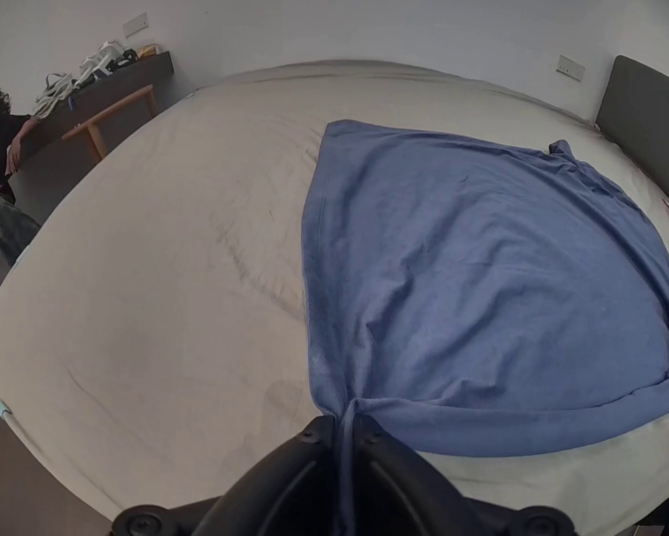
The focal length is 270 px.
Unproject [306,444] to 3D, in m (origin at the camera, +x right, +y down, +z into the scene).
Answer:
(-0.010, 0.059, 0.078)

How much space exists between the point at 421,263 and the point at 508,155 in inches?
13.85

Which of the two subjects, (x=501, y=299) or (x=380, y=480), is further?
(x=501, y=299)

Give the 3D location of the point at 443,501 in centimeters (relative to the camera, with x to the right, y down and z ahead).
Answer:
(2.7, 5.8, 4.7)

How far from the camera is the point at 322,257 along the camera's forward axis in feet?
0.808

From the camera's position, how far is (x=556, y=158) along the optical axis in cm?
39.6

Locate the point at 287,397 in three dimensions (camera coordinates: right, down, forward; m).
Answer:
(-0.033, 0.089, 0.170)

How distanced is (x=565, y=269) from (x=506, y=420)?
0.206 m

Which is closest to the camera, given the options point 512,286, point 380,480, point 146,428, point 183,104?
point 380,480

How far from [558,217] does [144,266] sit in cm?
54.3

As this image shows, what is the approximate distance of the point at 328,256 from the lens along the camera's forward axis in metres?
0.247

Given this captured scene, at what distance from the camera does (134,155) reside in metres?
0.512

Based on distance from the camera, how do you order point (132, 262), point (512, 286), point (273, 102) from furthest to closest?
point (273, 102) > point (132, 262) > point (512, 286)

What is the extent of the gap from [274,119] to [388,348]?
0.532 m

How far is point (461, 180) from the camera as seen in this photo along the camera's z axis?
0.341 meters

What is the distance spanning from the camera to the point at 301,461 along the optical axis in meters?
0.068

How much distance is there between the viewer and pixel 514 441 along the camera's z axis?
0.390ft

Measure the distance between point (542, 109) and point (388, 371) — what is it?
4.279ft

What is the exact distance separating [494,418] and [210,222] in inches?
13.04

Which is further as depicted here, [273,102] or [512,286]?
[273,102]

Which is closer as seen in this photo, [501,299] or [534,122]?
[501,299]

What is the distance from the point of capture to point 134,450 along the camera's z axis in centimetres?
13.8

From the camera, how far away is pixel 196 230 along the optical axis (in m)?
0.291
